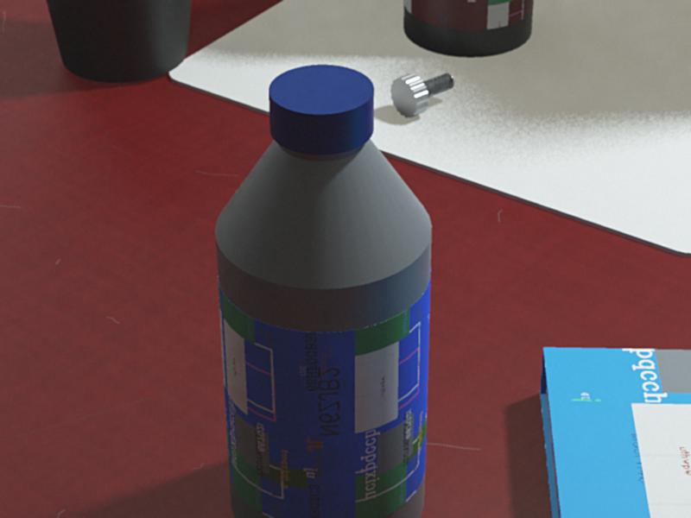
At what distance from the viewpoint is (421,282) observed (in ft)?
1.629

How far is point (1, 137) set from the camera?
2.505 feet

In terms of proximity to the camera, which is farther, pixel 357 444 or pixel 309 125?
pixel 357 444

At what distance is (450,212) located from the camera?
27.89 inches

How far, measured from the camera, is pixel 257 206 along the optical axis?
0.483 m

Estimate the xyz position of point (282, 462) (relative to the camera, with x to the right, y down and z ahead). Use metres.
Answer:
(-0.019, 0.062, 0.515)

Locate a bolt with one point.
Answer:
[417, 92]

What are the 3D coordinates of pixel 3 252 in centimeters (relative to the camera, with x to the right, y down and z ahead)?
(-14.0, -0.3, 68.5)

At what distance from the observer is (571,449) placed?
548mm

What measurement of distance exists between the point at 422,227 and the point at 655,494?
0.118 m

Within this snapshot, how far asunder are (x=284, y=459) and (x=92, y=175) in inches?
10.19

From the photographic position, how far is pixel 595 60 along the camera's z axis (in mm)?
820

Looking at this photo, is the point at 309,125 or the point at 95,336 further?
the point at 95,336

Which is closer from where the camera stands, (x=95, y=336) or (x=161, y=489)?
(x=161, y=489)

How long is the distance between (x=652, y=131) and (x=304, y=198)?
32.5 cm

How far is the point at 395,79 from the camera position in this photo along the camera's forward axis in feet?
2.526

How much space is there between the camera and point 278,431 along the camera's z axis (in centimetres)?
50.9

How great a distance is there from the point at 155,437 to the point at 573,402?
146 millimetres
